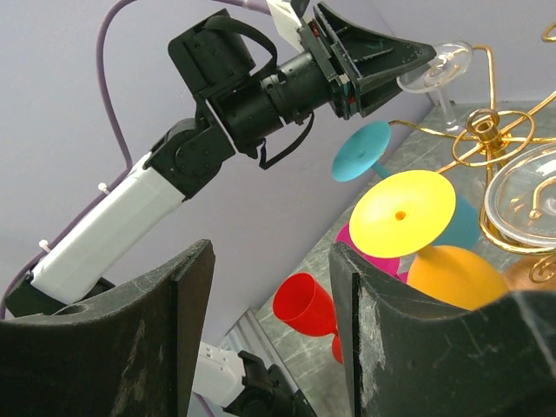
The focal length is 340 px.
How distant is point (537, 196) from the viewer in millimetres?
177

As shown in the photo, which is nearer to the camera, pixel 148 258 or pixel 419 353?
pixel 419 353

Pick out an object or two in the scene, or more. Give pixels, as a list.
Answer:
- clear wine glass [437, 66]

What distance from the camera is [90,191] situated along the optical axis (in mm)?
644

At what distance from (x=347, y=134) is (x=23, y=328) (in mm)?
836

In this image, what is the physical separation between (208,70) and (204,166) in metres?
0.092

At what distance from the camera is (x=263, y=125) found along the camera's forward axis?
0.352m

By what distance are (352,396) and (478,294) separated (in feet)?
0.648

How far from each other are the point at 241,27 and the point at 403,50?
15.5 cm

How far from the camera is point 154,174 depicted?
338 millimetres

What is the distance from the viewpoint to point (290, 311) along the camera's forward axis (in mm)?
549

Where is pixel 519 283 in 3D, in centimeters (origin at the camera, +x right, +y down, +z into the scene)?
(32.1, 10.6, 46.0)

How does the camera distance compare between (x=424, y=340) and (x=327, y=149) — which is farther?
(x=327, y=149)

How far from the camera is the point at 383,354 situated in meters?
0.070

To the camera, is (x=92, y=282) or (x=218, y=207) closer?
(x=92, y=282)

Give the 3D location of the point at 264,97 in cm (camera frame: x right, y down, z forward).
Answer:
(-2.0, -10.8, 34.0)

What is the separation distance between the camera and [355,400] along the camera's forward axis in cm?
9.8

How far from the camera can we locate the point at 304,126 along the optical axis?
0.778m
